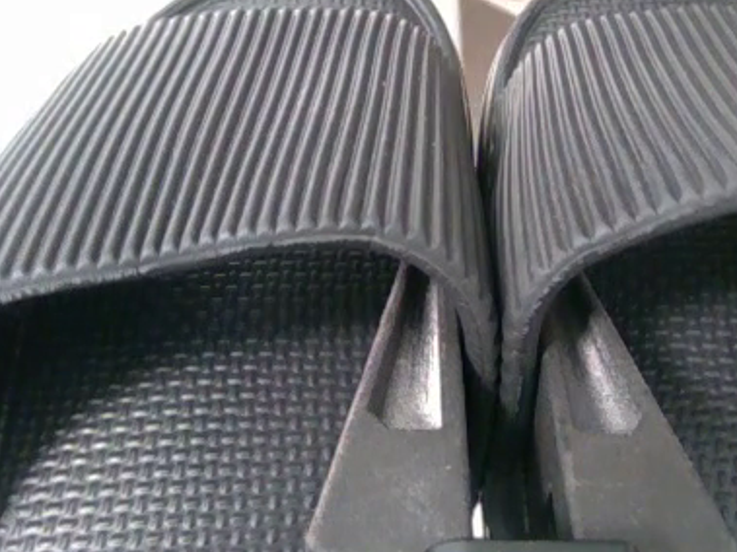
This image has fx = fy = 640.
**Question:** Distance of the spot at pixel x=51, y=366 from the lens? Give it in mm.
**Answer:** 106 millimetres.

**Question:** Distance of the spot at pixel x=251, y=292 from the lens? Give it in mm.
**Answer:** 110 millimetres.

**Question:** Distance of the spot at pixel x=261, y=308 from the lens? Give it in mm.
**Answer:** 108 millimetres.

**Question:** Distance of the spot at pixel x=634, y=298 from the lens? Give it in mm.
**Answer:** 100 millimetres.

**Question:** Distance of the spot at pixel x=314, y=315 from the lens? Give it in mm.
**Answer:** 106 millimetres.

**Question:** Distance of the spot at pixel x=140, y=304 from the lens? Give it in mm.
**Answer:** 110 millimetres.

